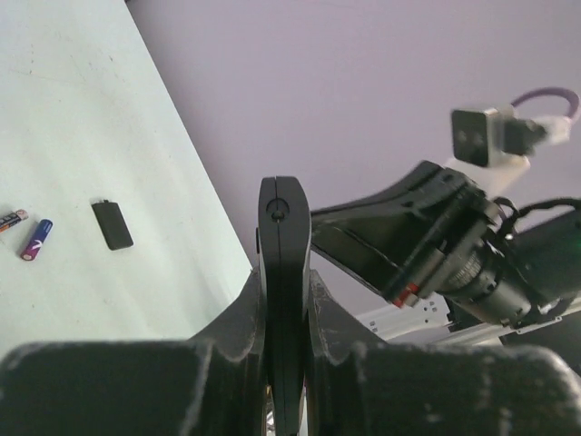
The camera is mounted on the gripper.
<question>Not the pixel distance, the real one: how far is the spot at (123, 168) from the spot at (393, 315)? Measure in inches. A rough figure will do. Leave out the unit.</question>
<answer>18</answer>
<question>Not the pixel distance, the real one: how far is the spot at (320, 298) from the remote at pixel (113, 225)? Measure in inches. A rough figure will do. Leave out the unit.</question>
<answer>15</answer>
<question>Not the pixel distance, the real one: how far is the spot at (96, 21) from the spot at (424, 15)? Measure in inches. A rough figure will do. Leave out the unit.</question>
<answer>24</answer>
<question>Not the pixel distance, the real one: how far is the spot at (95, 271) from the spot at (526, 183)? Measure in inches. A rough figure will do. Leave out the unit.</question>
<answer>32</answer>
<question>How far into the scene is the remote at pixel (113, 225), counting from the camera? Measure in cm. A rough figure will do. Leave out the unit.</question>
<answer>41</answer>
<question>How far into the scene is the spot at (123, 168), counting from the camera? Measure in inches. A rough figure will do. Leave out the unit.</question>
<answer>19</answer>
